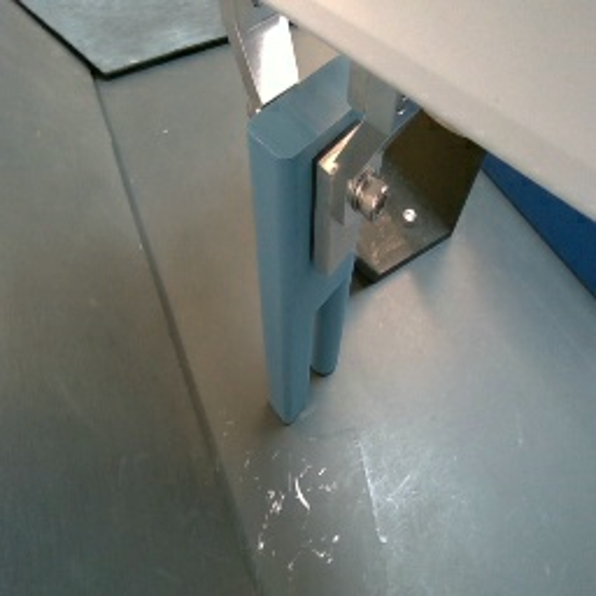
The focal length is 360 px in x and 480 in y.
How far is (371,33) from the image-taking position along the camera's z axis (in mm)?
76

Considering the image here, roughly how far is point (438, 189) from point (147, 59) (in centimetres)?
31.8

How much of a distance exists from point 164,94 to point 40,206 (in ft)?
0.624

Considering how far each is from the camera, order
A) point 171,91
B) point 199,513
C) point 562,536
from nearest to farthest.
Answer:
point 199,513 < point 562,536 < point 171,91

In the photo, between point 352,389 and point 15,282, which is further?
point 352,389

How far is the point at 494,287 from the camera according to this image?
0.903ft

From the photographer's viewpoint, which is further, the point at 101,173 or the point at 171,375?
the point at 101,173

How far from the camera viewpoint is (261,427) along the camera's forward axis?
0.737 ft

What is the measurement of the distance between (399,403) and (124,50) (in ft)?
1.243

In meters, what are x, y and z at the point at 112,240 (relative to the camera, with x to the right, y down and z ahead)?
(-0.124, -0.030, 0.251)

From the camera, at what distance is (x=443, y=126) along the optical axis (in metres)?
0.265

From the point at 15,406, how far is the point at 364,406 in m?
0.182

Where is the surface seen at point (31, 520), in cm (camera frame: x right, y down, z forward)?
(-9.6, 6.2, 13.3)

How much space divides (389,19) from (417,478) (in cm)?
19.4

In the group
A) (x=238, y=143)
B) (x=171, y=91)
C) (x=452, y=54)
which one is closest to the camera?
(x=452, y=54)

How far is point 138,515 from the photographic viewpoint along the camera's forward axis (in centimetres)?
16.0

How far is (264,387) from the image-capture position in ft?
0.774

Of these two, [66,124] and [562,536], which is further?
[66,124]

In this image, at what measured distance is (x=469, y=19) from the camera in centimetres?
6.3

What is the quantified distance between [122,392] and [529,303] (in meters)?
0.280

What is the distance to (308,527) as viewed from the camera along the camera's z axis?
200mm

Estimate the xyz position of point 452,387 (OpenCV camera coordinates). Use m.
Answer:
(0.107, 0.044, 0.239)

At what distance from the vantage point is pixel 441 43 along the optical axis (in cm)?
6.8
